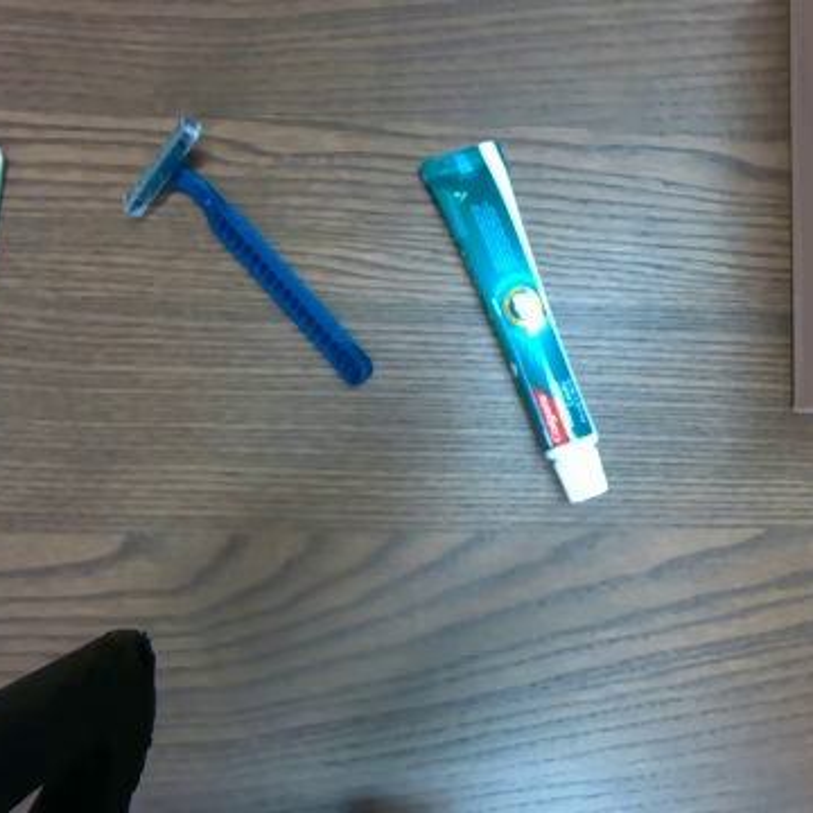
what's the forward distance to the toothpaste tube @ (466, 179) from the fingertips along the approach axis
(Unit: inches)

approx. 8.9in

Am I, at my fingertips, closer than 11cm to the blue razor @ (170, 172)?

nope

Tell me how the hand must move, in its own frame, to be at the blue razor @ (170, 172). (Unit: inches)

left: 5.1in / up: 1.2in / forward: 8.3in

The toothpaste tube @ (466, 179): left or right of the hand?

left

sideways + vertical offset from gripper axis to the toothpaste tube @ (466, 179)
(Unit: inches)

left: 0.8in / up: 1.0in

